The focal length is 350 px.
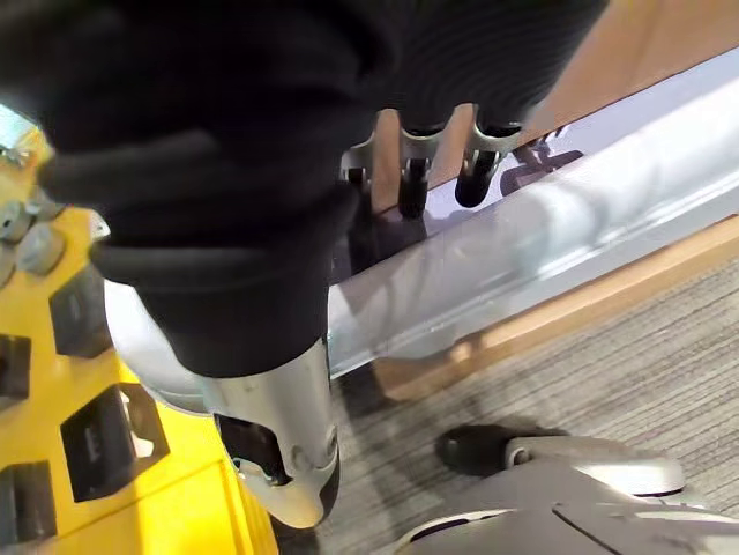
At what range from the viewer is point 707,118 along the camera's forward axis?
0.110m

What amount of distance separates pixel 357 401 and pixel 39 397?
51.0 centimetres

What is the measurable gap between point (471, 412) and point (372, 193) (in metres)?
0.510

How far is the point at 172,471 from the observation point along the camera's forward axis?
448mm

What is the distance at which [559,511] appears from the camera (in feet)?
0.591

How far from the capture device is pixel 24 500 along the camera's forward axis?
458 mm

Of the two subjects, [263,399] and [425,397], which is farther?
[425,397]

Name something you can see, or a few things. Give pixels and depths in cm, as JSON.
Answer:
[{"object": "grey bin", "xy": [520, 248], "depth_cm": 11.8}]

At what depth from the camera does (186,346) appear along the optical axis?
60mm

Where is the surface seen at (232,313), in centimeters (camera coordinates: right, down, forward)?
(-2.0, 0.4, 5.6)

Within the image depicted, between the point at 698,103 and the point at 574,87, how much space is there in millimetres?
47

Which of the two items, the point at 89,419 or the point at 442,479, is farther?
the point at 442,479

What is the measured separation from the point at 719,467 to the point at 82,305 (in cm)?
91.1

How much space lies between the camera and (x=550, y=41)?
0.199 feet

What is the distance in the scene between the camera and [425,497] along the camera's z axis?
1.801 feet

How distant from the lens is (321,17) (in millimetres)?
44

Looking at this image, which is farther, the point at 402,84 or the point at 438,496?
the point at 438,496

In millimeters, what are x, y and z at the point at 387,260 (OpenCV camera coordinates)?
(10, -11, 127)
